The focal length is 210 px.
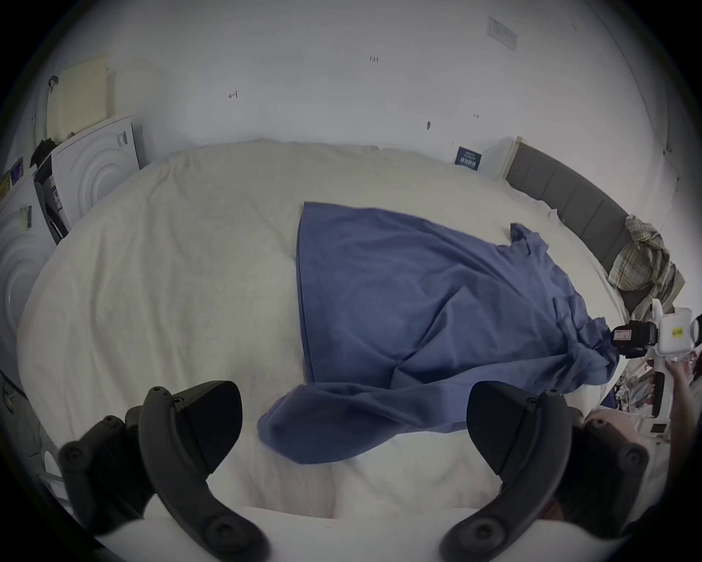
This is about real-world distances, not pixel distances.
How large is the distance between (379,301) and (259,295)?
0.127m

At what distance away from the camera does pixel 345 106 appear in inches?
29.36

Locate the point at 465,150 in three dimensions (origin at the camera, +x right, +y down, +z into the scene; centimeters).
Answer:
(64.9, -74.8, 92.2)

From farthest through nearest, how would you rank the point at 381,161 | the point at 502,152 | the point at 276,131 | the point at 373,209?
the point at 502,152, the point at 276,131, the point at 381,161, the point at 373,209

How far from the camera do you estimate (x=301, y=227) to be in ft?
0.928

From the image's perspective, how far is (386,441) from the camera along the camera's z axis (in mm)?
128

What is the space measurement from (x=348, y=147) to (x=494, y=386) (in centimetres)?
90.9

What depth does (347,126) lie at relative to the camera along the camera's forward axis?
32.19 inches

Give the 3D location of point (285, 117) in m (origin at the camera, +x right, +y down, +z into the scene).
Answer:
(-0.311, -0.771, 0.748)

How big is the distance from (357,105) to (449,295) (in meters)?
0.990

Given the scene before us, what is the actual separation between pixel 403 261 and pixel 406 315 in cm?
7.9

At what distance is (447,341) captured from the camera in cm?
18.4

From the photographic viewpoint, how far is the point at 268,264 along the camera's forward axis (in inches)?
9.29

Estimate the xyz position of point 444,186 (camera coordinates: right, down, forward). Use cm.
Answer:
(27.9, -28.6, 54.2)

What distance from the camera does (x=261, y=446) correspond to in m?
0.114

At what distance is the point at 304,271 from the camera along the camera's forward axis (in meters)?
0.231

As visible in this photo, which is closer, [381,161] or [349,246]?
[349,246]

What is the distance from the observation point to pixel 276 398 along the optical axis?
144mm

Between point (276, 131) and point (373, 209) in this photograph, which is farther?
point (276, 131)

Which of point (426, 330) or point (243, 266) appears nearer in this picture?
point (426, 330)

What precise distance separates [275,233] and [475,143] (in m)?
1.250

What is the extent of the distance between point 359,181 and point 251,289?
364 mm

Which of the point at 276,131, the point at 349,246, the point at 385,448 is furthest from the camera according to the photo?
the point at 276,131
